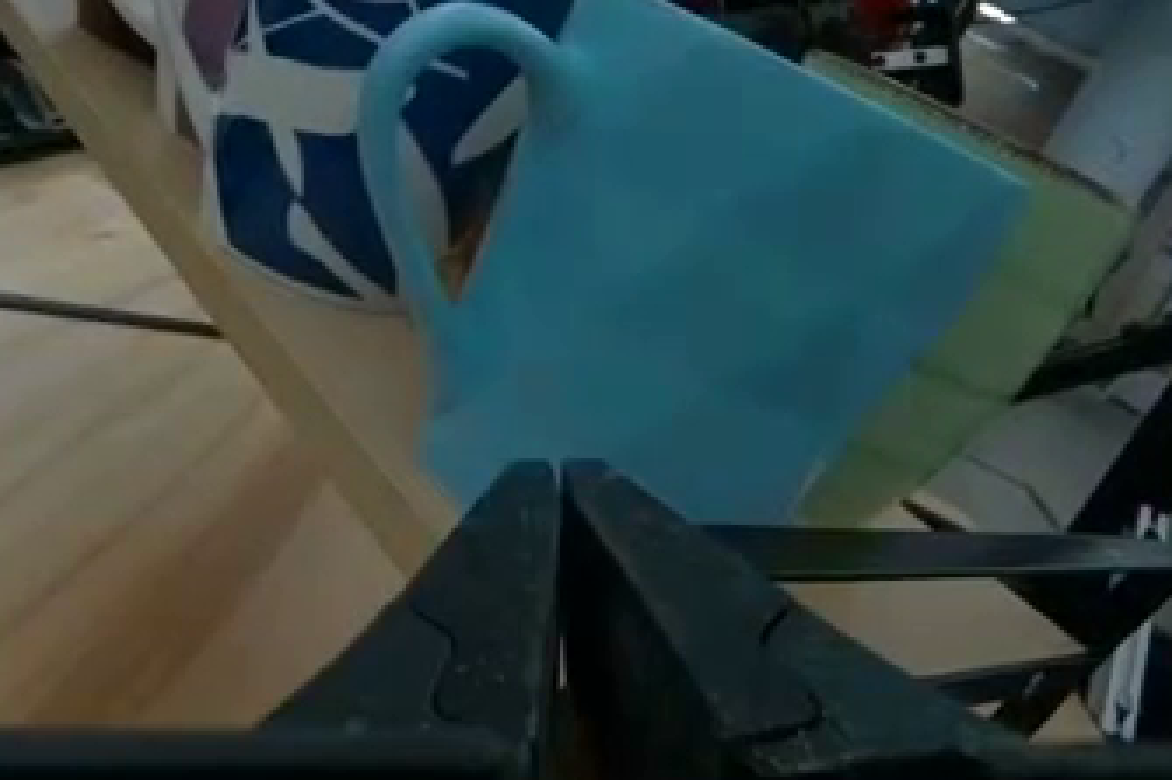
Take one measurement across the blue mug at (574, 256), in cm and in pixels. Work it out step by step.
Physical span ≈ 9.6 cm
Endpoints: (365, 155), (875, 402)
Span in pixels = √((875 − 365)² + (402 − 155)²) = 567 px
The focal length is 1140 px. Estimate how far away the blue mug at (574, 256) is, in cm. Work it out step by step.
Distance from the camera = focal length × physical span / span in pixels = 1140 × 9.6 / 567 = 19.3 cm
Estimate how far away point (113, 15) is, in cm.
39.9
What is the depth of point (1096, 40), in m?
4.541
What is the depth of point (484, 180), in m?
0.277
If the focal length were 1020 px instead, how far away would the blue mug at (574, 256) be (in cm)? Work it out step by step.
Distance from the camera = focal length × physical span / span in pixels = 1020 × 9.6 / 567 = 17.3 cm
